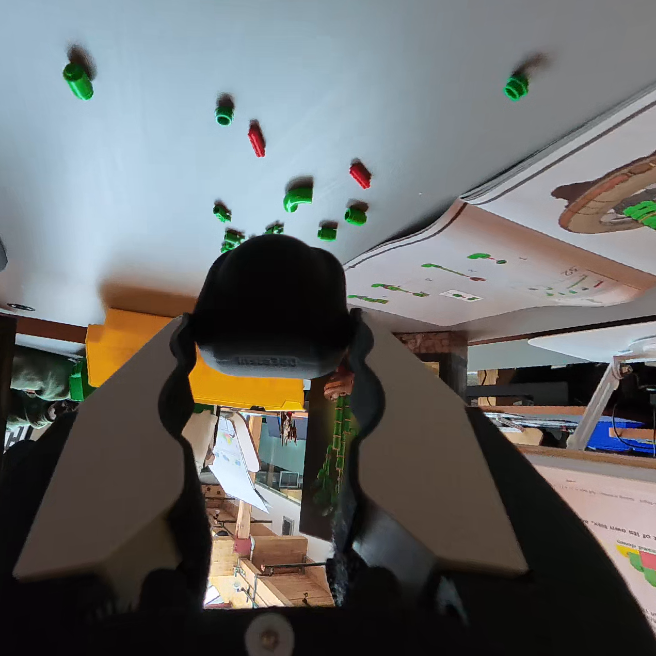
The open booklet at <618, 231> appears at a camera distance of 239 millimetres.
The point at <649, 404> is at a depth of 1502 millimetres.
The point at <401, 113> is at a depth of 169 millimetres.
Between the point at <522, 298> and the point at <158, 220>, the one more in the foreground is the point at <158, 220>.
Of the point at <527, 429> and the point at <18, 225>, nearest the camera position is the point at <18, 225>.
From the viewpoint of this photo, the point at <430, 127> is 176 millimetres away.
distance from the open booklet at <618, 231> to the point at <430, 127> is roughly 128 millimetres
